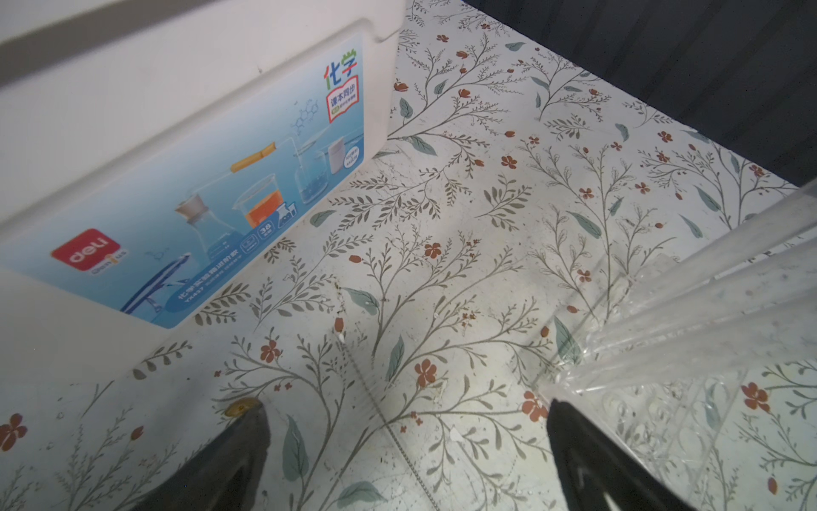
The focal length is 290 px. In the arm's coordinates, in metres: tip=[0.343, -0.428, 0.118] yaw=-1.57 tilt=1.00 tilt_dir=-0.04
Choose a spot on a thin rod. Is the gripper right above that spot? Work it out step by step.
Thin rod: at (384, 420)
Going straight down, the gripper lands at: (395, 429)
Offset right in the picture ≈ -0.007 m
Offset up in the picture ≈ 0.004 m
Picture right, in the arm's axes = (cos(yaw), sin(yaw)) = (cos(-1.57), sin(-1.57)) = (0.001, -1.000)
Picture up, in the arm's axes = (-sin(yaw), cos(yaw)) = (1.000, 0.001)
Move = offset right · picture right + offset up · picture up = -0.007 · (0.001, -1.000) + 0.004 · (1.000, 0.001) = (0.004, 0.007) m
Target = tip + move = (0.343, -0.428) + (0.004, 0.007) = (0.347, -0.421) m
Length of the move = √(0.004² + 0.007²) = 0.008 m
Lined up (within 0.02 m)? 0.008 < 0.02, so yes
